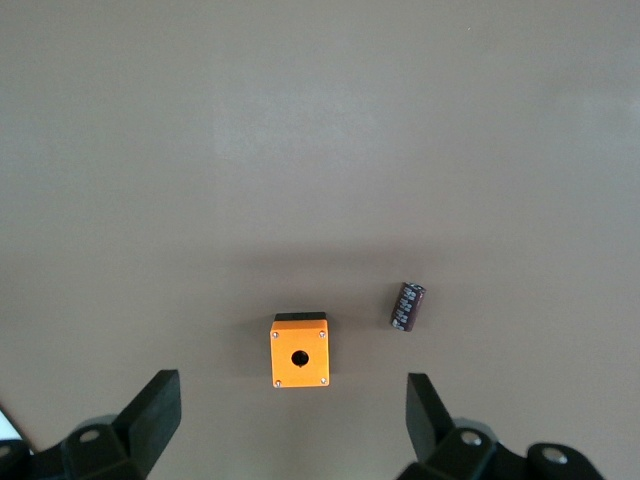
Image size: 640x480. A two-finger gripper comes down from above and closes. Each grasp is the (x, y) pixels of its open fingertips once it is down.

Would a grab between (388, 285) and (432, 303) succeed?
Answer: Yes

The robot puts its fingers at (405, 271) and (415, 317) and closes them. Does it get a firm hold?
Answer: No

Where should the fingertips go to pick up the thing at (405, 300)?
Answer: [[390, 299], [421, 309]]

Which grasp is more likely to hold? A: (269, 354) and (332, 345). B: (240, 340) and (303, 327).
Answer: A

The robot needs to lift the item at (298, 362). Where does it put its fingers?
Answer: [[267, 349], [334, 346]]

